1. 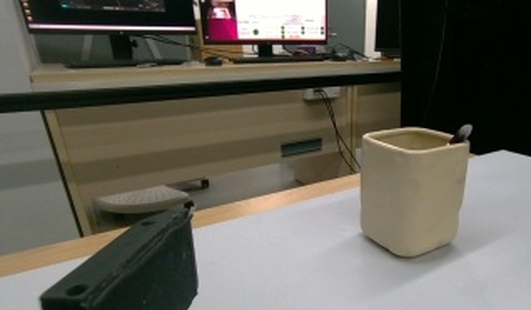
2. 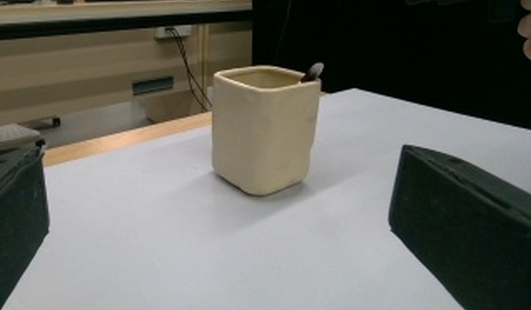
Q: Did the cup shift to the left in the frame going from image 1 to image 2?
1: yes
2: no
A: 1
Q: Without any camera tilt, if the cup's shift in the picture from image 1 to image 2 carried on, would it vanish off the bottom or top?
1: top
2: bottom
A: 1
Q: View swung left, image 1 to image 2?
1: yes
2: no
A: 2
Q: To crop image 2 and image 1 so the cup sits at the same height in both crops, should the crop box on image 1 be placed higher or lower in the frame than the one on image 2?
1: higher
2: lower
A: 2
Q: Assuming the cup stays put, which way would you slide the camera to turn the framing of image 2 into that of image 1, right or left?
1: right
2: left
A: 2
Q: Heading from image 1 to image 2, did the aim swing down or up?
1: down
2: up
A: 1
